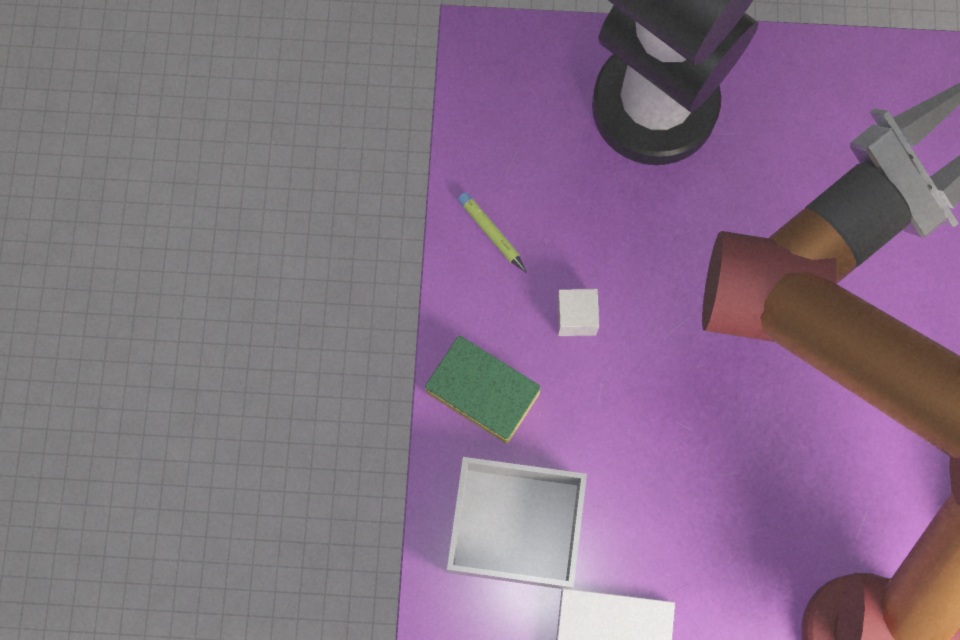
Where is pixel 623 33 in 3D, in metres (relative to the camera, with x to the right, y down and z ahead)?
(0.138, -0.275, 1.272)

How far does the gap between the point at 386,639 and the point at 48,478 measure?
0.63 meters

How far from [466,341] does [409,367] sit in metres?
0.91

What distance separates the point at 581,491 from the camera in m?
1.31

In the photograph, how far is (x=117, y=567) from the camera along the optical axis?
2.20 meters

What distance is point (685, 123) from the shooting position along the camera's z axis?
1.44 metres

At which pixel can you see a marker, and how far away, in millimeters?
(491, 230), 1429 millimeters

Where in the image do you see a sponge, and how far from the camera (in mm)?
[482, 389], 1366 mm

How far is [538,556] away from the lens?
135.4cm

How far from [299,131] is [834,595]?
1.41 metres

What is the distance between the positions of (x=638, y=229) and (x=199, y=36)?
50.41 inches

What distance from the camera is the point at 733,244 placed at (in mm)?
1122

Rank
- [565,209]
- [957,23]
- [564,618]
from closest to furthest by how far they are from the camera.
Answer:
[564,618], [565,209], [957,23]

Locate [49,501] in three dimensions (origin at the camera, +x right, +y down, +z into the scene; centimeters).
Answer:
(-72.4, 30.5, 222.9)

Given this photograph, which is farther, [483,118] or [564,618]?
[483,118]

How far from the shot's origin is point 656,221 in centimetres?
144.5

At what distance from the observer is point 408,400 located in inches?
89.38

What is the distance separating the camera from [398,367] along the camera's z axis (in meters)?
2.28

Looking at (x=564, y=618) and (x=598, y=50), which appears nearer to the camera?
(x=564, y=618)
